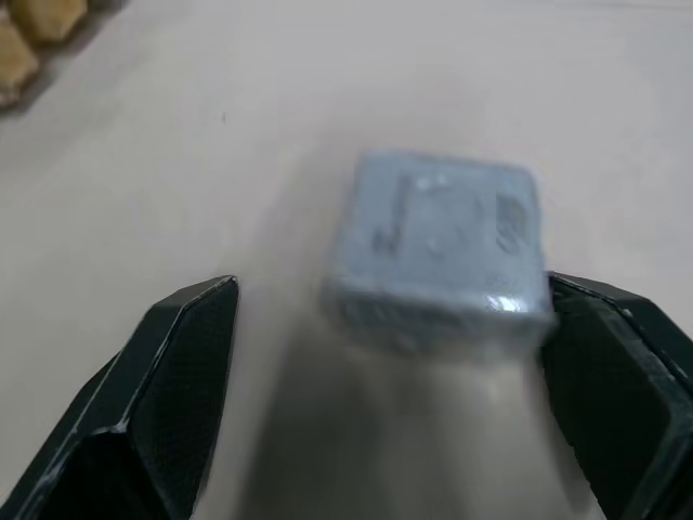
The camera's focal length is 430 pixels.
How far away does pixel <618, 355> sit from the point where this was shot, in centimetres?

Close to 6.5 centimetres.

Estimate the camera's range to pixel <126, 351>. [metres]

About 0.065 metres.

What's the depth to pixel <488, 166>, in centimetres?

Close to 10.5 centimetres.

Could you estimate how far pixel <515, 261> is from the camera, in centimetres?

I'd estimate 8.7 centimetres.

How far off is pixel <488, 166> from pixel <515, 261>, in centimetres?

That's roughly 2.9 centimetres.

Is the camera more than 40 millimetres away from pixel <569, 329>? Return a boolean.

True

